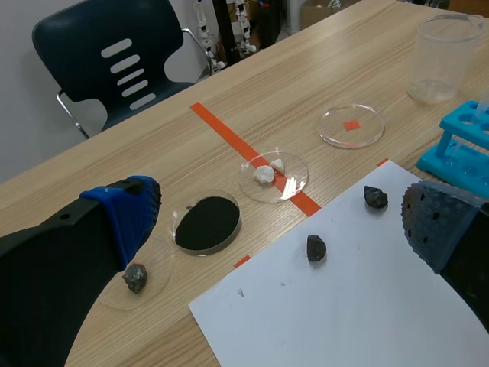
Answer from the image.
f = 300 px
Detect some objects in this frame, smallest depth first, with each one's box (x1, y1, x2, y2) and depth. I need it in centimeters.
white paper sheet: [189, 161, 489, 367], 28.4 cm
black rock: [307, 235, 326, 262], 29.8 cm
black rock: [122, 264, 147, 294], 31.1 cm
black rock: [364, 186, 388, 209], 32.1 cm
blue test tube rack: [416, 101, 489, 197], 32.4 cm
clear petri dish: [99, 234, 172, 310], 34.4 cm
petri dish with black powder: [172, 190, 241, 255], 35.6 cm
clear plastic beaker: [408, 14, 484, 102], 36.3 cm
clear petri dish: [239, 149, 309, 203], 37.5 cm
white rock: [254, 166, 275, 184], 37.8 cm
white rock: [270, 159, 285, 174], 38.7 cm
clear petri dish: [319, 104, 385, 148], 42.6 cm
dark blue chair: [33, 0, 212, 138], 95.0 cm
cardboard box: [218, 27, 261, 61], 193.8 cm

